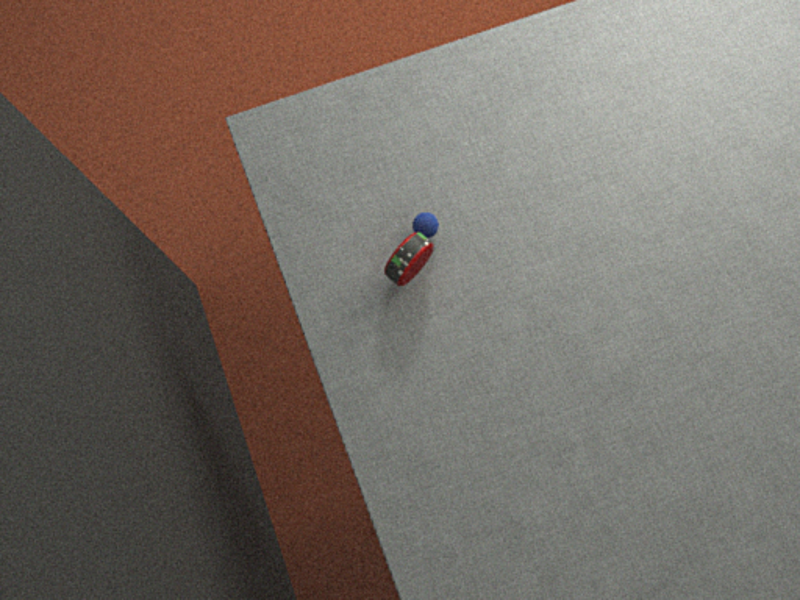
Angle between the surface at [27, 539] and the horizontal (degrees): 90
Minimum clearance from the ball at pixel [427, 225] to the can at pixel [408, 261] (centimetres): 0.9
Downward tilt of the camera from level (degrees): 73
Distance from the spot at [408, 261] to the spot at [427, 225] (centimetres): 9.2
